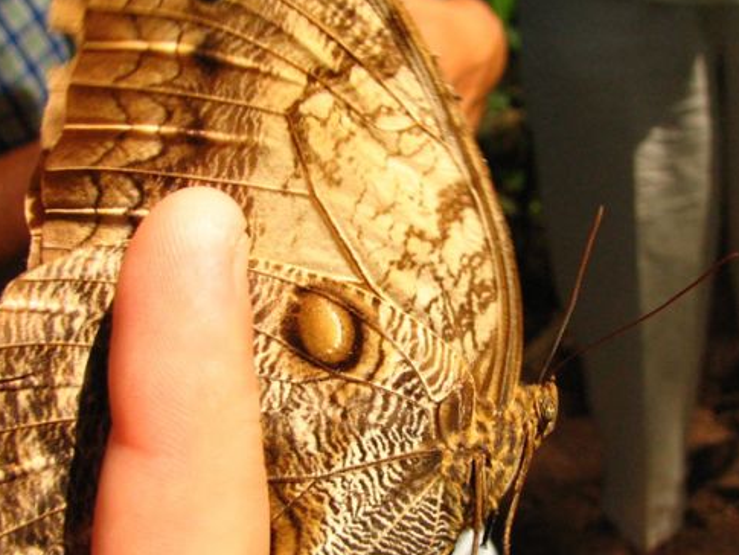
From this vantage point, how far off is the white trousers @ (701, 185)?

About 188.0 cm from the camera.

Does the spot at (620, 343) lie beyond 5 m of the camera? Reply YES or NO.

NO

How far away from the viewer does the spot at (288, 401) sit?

120.2 cm.

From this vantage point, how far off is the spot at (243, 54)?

I'd say 119.1 cm.

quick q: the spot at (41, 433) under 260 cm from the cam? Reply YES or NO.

YES

